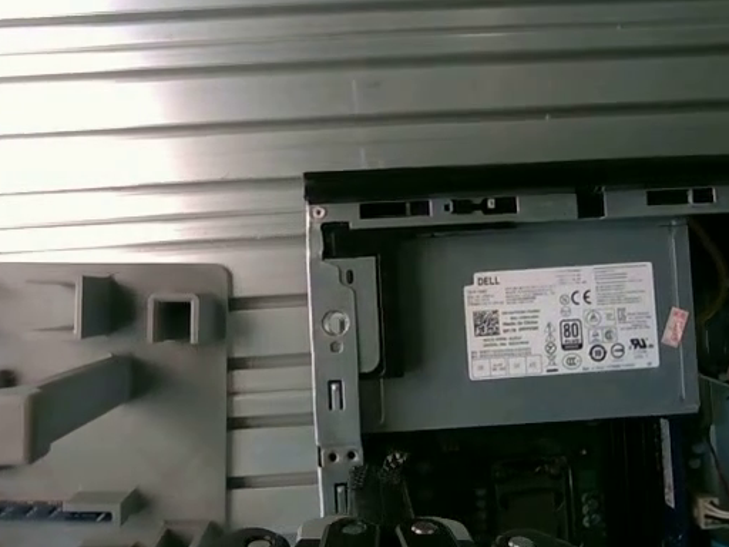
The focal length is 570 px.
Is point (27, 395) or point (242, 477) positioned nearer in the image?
point (27, 395)

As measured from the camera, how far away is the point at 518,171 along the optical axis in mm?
215

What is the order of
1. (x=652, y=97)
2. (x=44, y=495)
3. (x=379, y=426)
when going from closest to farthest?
(x=379, y=426), (x=44, y=495), (x=652, y=97)

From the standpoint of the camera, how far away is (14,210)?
1.204 feet

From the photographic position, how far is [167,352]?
365mm

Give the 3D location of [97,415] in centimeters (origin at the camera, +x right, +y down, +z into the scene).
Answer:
(-15.2, 8.1, 31.3)

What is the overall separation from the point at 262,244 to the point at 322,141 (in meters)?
0.08

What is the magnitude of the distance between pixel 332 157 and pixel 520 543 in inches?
11.99

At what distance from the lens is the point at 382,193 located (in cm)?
21.3

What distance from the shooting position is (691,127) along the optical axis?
0.40 metres

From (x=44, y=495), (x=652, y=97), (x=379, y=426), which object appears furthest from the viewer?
(x=652, y=97)

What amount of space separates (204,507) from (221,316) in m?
0.12

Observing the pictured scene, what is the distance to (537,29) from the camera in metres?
0.39

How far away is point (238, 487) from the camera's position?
0.37 m

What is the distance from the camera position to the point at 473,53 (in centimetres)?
38.8

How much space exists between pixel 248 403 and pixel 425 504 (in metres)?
0.13

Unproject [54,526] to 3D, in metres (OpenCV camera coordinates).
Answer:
(-0.202, 0.165, 0.358)

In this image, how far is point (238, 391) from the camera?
0.38 m

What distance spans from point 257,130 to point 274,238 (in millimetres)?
74

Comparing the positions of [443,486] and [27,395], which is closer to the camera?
[27,395]

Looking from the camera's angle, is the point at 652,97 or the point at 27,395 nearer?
the point at 27,395

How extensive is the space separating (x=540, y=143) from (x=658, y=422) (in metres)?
0.20

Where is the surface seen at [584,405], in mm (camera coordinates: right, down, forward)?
(87, 52, 228)
